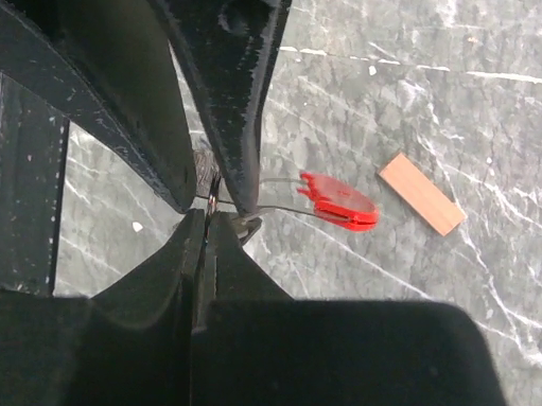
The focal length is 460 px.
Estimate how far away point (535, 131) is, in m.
0.372
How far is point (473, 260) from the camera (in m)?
0.388
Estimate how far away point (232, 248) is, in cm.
10.7
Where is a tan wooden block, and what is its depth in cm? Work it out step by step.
Pixel: (413, 186)
Edge pixels: (389, 163), (455, 226)
Size in the image = √((455 - 389)² + (226 - 163)²) = 91 px
Actual size ≈ 7.5 cm
Depth = focal length × actual size / size in the image = 460 × 7.5 / 91 = 37.9 cm
